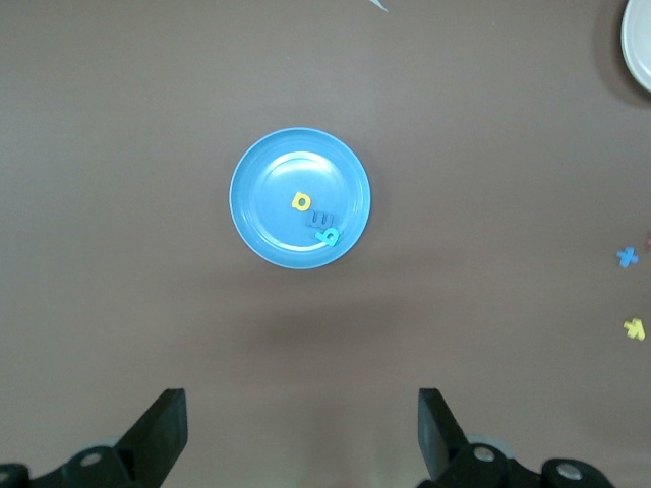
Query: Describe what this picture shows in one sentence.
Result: A blue plate holding a few small colourful letter-shaped pieces sits on a plain brownish-grey surface, with more small pieces and part of a white dish at the right and two dark gripper fingers at the bottom.
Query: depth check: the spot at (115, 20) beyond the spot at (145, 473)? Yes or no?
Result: Yes.
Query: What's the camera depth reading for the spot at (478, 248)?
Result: 59.4 centimetres.
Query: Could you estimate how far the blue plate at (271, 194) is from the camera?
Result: 56.8 centimetres.
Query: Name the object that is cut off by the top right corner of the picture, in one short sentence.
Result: It is a white, round-edged dish, probably a plate.
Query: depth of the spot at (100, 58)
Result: 53.6 centimetres.
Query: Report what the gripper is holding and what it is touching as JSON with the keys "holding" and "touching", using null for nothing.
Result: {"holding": null, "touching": null}
